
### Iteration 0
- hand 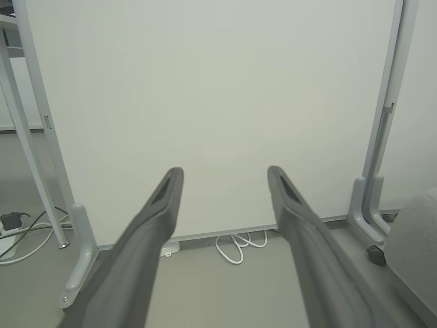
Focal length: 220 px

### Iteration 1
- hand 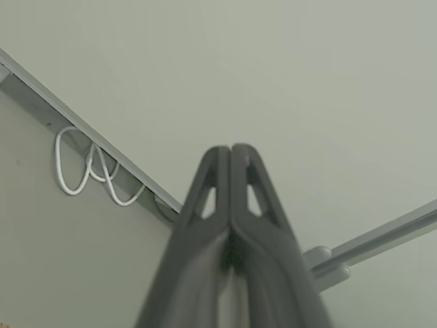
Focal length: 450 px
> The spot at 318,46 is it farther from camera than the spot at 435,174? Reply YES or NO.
NO.
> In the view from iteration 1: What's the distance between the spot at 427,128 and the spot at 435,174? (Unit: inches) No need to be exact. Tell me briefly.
4 inches
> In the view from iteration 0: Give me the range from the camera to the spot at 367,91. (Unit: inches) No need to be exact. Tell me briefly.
26 inches from the camera.
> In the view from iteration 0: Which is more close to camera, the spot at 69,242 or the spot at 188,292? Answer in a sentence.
The spot at 188,292 is in front.
